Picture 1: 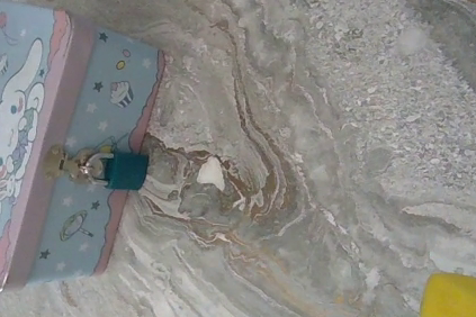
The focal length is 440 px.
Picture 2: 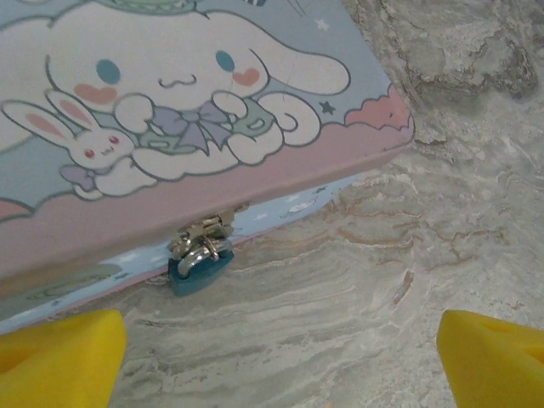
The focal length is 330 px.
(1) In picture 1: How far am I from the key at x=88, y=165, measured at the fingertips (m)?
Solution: approximately 0.194 m
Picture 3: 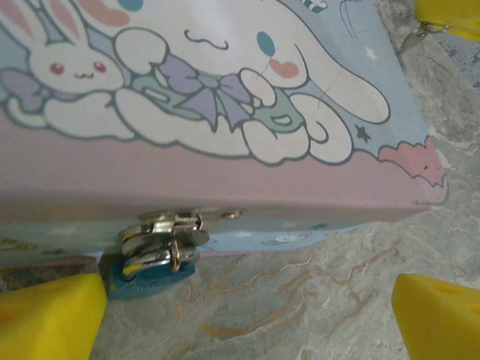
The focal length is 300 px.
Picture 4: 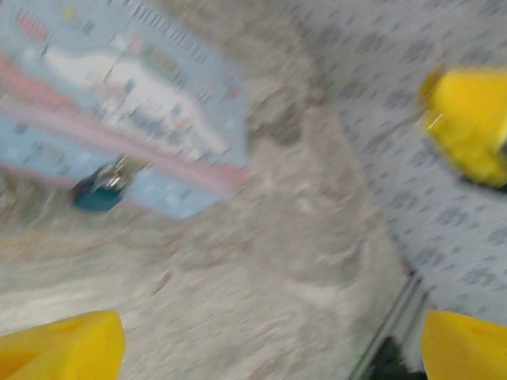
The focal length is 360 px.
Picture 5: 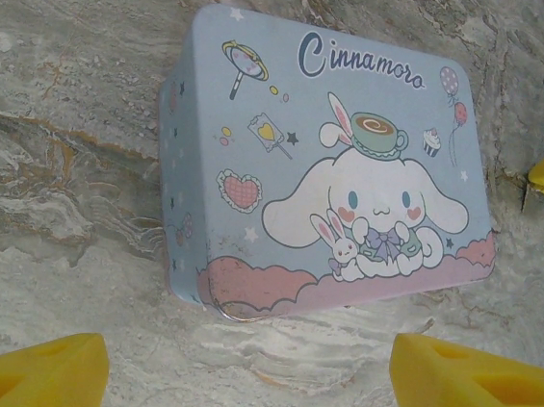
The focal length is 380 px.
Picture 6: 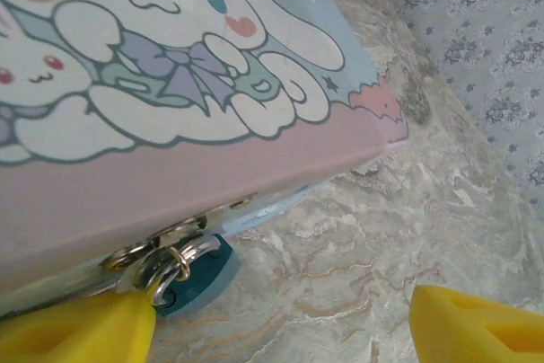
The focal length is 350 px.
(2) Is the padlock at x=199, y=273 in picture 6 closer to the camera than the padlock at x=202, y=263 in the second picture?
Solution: yep
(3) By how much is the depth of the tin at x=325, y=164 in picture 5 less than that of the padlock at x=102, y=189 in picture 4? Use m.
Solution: 0.070 m
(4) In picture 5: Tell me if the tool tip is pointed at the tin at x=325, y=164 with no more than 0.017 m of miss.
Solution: nope
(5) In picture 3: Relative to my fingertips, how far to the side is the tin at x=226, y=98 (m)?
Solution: 0.005 m left
